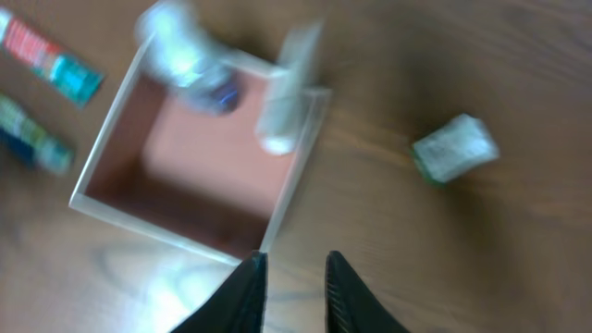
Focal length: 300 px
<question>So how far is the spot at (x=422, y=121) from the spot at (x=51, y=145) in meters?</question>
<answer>0.491m</answer>
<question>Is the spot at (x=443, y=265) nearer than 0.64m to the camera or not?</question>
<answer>yes</answer>
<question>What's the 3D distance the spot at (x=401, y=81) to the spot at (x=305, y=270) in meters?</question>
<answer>0.288m</answer>
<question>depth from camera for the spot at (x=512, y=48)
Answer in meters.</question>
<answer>0.436m</answer>
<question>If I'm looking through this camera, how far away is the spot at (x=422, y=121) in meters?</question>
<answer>0.414m</answer>
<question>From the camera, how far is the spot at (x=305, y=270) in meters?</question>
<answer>0.381m</answer>
